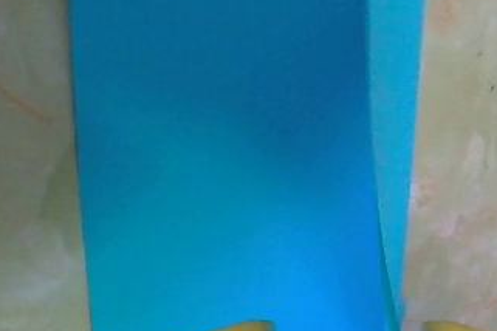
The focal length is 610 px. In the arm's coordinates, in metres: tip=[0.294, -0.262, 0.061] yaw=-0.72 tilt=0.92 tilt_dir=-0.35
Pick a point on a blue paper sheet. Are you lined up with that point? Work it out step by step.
Blue paper sheet: at (239, 143)
Spot straight below the gripper: (181, 238)
Error right in the picture ≈ 0.013 m
Error up in the picture ≈ 0.018 m
Picture right, in the arm's axes = (cos(yaw), sin(yaw)) = (cos(-0.72), sin(-0.72)) = (0.752, -0.659)
Picture up, in the arm's axes = (-sin(yaw), cos(yaw)) = (0.659, 0.752)
Move = error right × picture right + error up × picture up = 0.013 × (0.752, -0.659) + 0.018 × (0.659, 0.752) = (0.022, 0.005) m
Goal = tip + move = (0.294, -0.262) + (0.022, 0.005) = (0.316, -0.257) m
Length of the move = √(0.022² + 0.005²) = 0.023 m
Lined up (within 0.02 m)? 0.023 ≥ 0.02, so no
